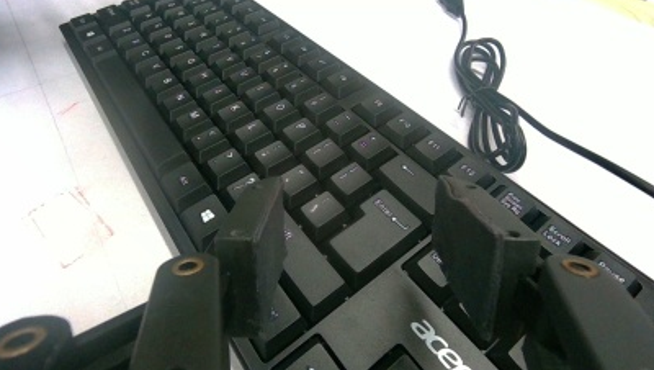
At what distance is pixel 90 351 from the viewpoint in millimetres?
58

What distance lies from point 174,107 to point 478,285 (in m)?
0.170

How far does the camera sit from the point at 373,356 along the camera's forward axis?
11.2 centimetres

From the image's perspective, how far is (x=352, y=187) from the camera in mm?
148

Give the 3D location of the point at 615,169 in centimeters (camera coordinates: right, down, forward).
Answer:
(10.1, -0.5, 12.3)

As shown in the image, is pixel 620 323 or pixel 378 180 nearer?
pixel 620 323

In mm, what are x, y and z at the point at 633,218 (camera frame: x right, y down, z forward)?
(140, 15, 161)

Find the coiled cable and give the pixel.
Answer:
(488, 94)

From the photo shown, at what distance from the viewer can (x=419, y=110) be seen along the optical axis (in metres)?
0.212

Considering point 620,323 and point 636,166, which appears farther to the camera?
point 636,166

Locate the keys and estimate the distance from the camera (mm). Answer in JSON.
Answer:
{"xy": [228, 87], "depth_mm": 194}

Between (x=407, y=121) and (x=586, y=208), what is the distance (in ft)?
0.303

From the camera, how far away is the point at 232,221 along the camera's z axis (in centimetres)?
7.8

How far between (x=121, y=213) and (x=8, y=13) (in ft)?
0.871

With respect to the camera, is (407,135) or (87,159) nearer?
(407,135)

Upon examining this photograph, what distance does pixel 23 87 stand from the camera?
234 millimetres

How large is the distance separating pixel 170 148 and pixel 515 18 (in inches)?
10.79

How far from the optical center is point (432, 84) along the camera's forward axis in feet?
0.748

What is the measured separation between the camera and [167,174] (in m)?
0.160
